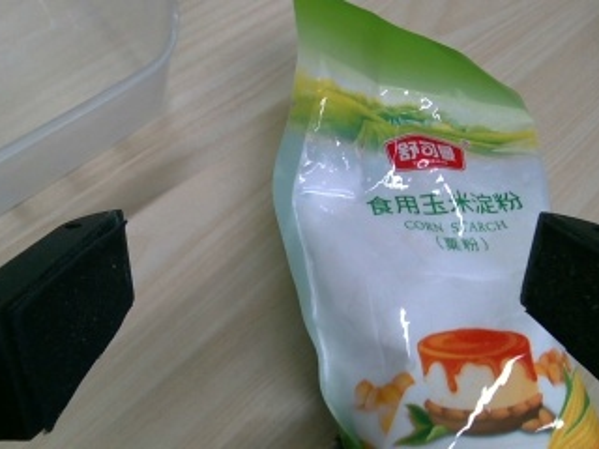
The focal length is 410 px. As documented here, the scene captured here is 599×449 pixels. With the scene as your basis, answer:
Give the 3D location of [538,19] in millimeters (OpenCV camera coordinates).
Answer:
(157, -135, 267)

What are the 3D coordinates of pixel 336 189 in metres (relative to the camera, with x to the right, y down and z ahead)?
(0.015, -0.015, 0.174)

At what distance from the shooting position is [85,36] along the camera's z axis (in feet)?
0.619

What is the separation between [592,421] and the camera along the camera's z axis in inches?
5.59

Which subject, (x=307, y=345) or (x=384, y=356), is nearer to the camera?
(x=384, y=356)

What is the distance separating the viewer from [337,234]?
16.3cm

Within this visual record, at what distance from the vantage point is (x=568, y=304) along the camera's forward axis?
0.083m

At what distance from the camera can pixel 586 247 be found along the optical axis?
0.077 metres

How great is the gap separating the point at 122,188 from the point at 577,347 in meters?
0.170

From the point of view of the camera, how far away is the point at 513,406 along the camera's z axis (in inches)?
5.15

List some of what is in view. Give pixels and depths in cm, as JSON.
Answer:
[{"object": "pouch", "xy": [425, 262], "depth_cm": 15.8}]

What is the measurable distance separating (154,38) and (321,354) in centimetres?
16.6

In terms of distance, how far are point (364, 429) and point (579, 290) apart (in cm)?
8.4

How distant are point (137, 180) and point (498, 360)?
16.0 cm

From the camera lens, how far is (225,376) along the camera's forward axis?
171 mm

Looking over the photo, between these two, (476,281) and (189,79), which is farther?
(189,79)

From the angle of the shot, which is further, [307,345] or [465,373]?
[307,345]

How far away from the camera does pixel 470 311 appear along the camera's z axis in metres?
0.146
